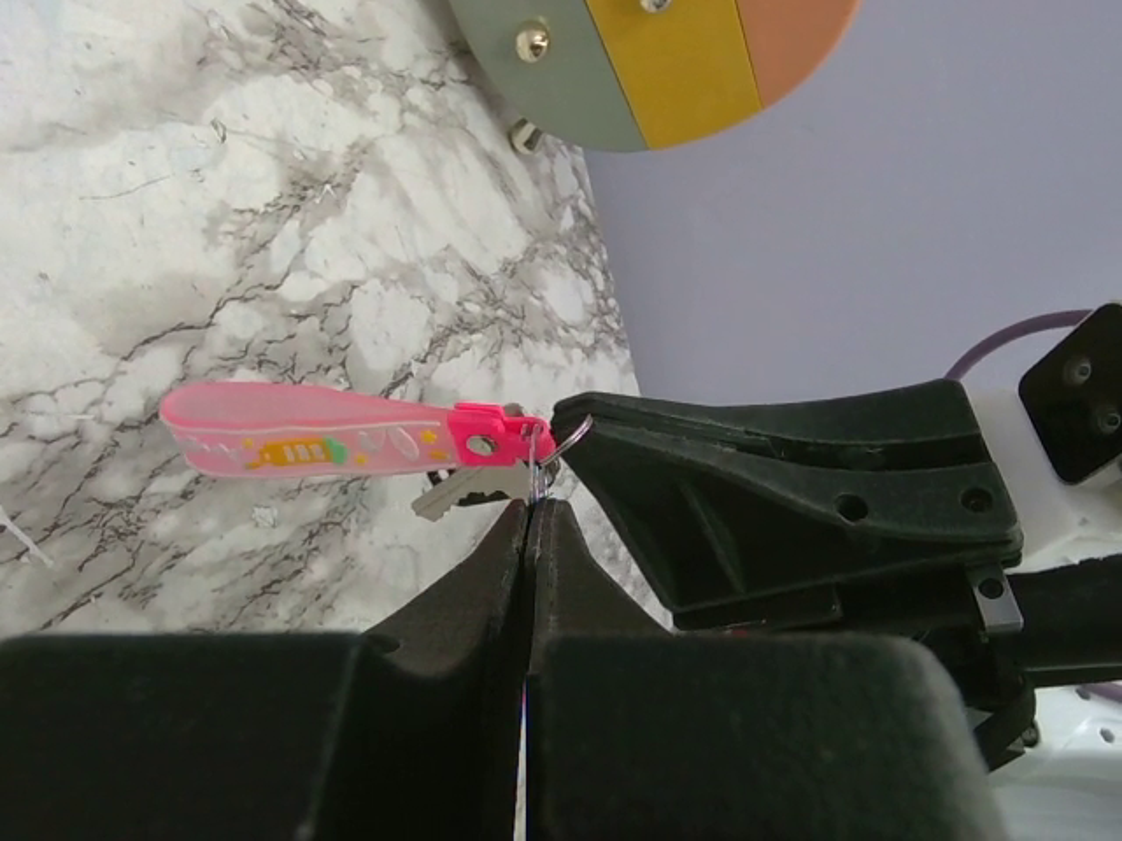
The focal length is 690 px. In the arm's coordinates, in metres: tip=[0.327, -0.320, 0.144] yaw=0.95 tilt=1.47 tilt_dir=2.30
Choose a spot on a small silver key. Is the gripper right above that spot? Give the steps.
Small silver key: pixel (493, 480)
Where the gripper would land: (139, 579)
Gap right in the image ≈ 0.011 m
Gap up in the image ≈ 0.015 m
Image right, in the arm's axes = (cos(yaw), sin(yaw)) = (cos(0.95), sin(0.95)) = (0.582, 0.813)
Image up, in the arm's axes = (-sin(yaw), cos(yaw)) = (-0.813, 0.582)
Move = gap right × image right + gap up × image up = 0.011 × (0.582, 0.813) + 0.015 × (-0.813, 0.582) = (-0.006, 0.018) m
New position = tip + move = (0.327, -0.320) + (-0.006, 0.018) = (0.321, -0.302) m
Distance to move = √((-0.006)² + 0.018²) = 0.019 m
Lined up (within 0.02 m)? 0.019 < 0.02, so yes
